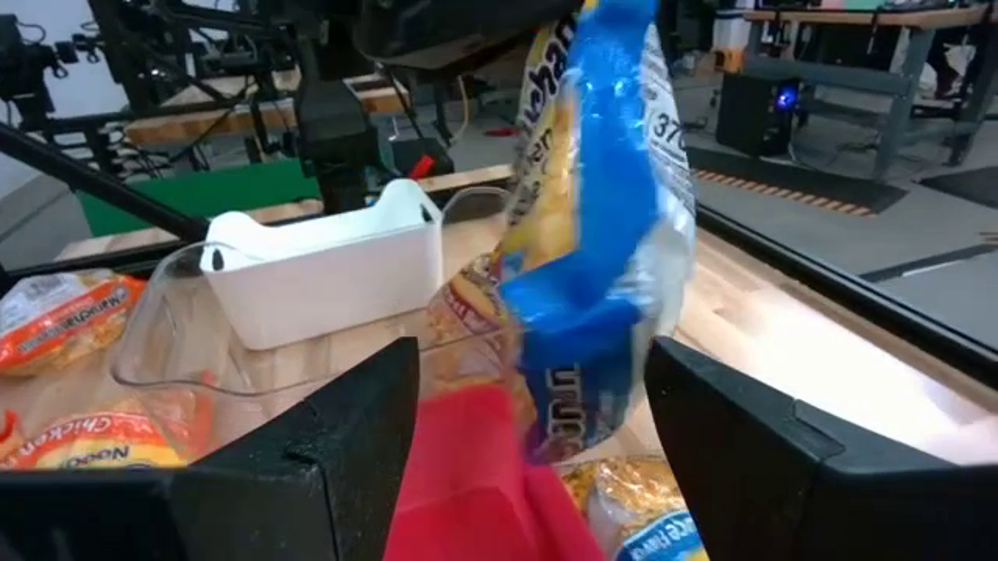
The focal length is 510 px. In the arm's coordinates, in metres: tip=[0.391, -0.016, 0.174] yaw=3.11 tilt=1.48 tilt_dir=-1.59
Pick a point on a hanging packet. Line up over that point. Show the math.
Hanging packet: at (601, 203)
Where the gripper would land: (544, 367)
Gap right in the picture ≈ 0.016 m
Gap up in the picture ≈ 0.015 m
Picture right, in the arm's axes = (cos(yaw), sin(yaw)) = (cos(3.11), sin(3.11)) = (-1.000, 0.032)
Picture up, in the arm's axes = (-sin(yaw), cos(yaw)) = (-0.032, -1.000)
Move = gap right * picture right + gap up * picture up = 0.016 * (-1.000, 0.032) + 0.015 * (-0.032, -1.000) = (-0.016, -0.014) m
Target = tip + move = (0.391, -0.016) + (-0.016, -0.014) = (0.375, -0.030) m
Length of the move = sqrt((-0.016)^2 + (-0.014)^2) = 0.021 m
Already lined up (within 0.02 m)? 0.021 >= 0.02, so no
